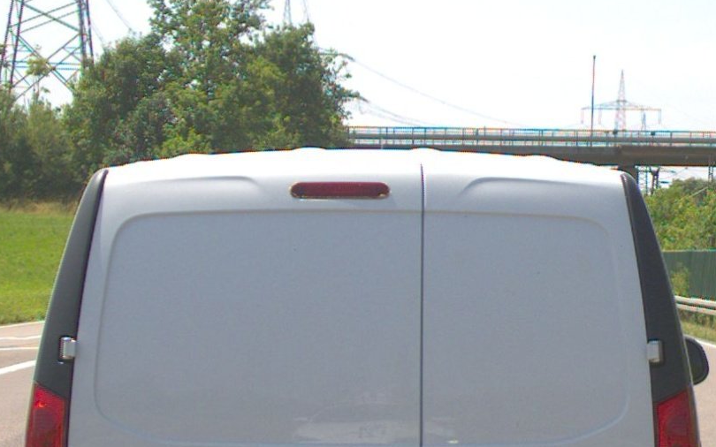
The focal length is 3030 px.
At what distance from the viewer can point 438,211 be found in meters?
7.15

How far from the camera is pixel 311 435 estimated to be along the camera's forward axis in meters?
7.07

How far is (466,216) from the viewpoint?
711 cm

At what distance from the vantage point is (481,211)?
7145 millimetres
